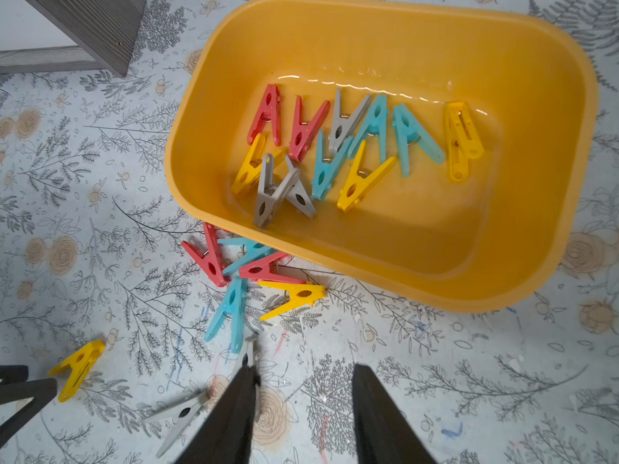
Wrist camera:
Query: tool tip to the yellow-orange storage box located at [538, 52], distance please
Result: My estimate: 8.3 in.
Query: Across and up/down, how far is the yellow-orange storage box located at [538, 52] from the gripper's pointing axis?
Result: It's 5.3 in right and 4.2 in up.
